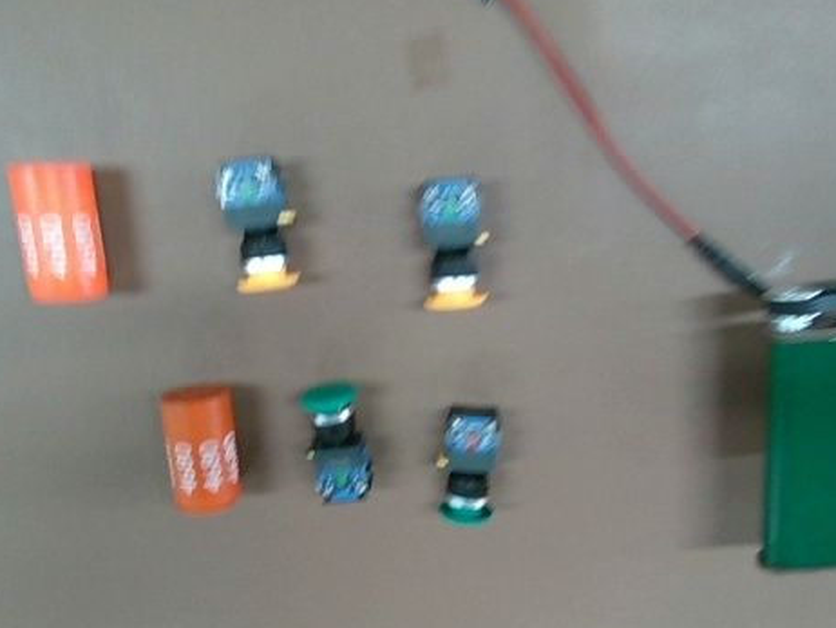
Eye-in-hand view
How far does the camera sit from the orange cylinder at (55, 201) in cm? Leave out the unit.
41.5
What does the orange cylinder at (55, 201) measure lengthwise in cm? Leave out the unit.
8.2
